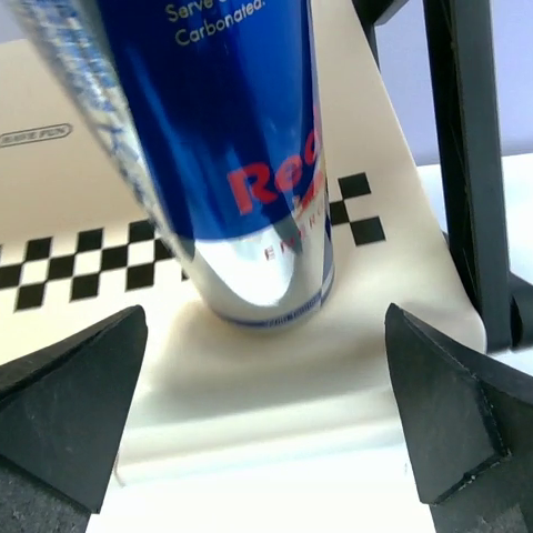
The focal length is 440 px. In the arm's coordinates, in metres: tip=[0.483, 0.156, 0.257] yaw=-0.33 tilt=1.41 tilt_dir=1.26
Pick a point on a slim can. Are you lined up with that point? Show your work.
Slim can: at (194, 91)
Going straight down, the gripper lands at: (263, 318)
Error right in the picture ≈ 0.006 m (as if seen from straight overhead; perspective puts the point's pixel left of the landing spot)
Error up in the picture ≈ 0.001 m
Picture right, in the arm's axes = (cos(yaw), sin(yaw)) = (cos(-0.33), sin(-0.33)) = (0.946, -0.324)
Picture up, in the arm's axes = (-sin(yaw), cos(yaw)) = (0.324, 0.946)
Move = error right · picture right + error up · picture up = 0.006 · (0.946, -0.324) + 0.001 · (0.324, 0.946) = (0.006, -0.001) m
Goal = tip + move = (0.483, 0.156) + (0.006, -0.001) = (0.489, 0.155) m
Distance to move = √(0.006² + (-0.001)²) = 0.006 m
Lined up (within 0.02 m)? 0.006 < 0.02, so yes
